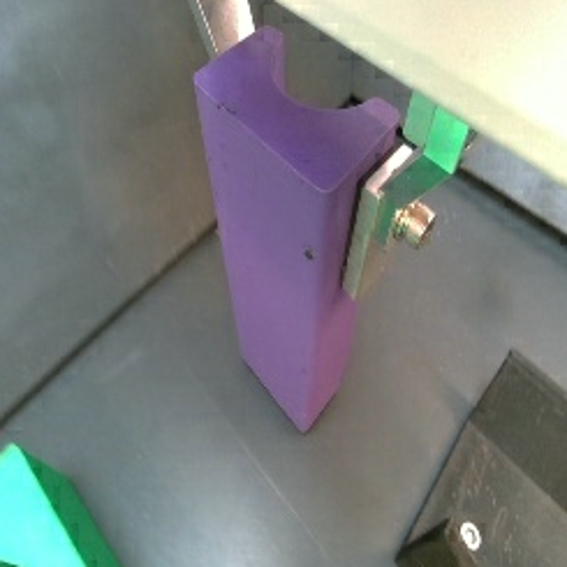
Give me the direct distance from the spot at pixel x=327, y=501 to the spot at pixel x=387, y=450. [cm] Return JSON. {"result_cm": 4.3}
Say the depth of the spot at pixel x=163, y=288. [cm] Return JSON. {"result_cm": 27.2}
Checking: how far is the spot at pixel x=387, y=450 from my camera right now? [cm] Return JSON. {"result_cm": 21.8}
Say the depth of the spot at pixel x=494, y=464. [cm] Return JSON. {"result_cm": 20.7}
